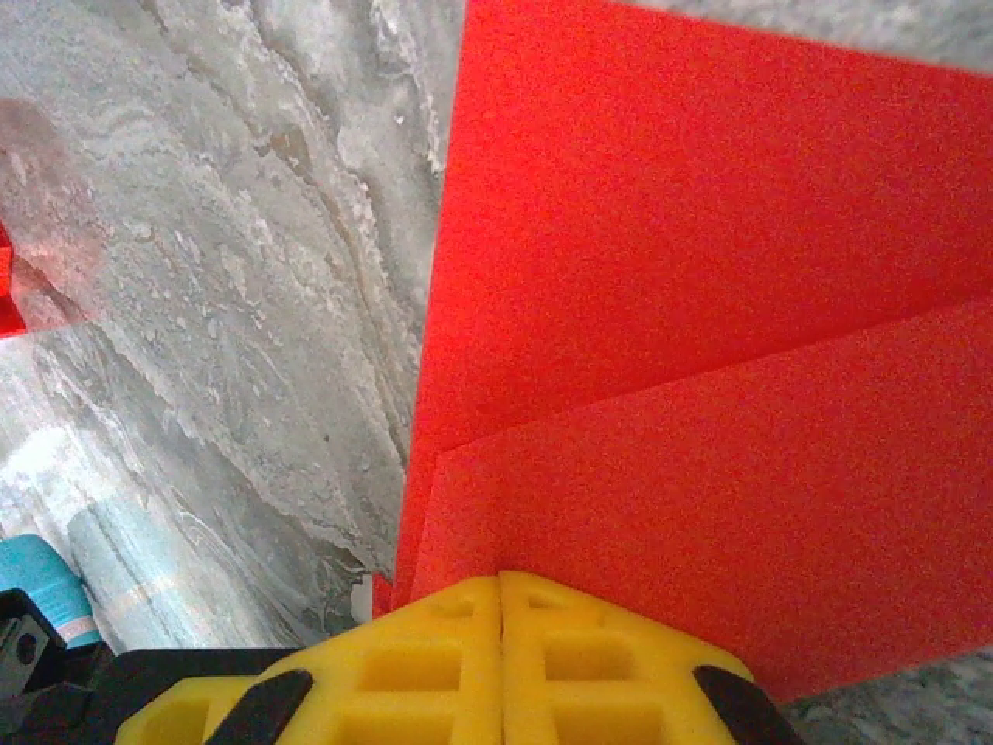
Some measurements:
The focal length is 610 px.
Figure out the distance from the fingertips to the creased red sheet near x=685, y=197.
A) 23 millimeters
B) 38 millimeters
C) 13 millimeters
D) 65 millimeters
D
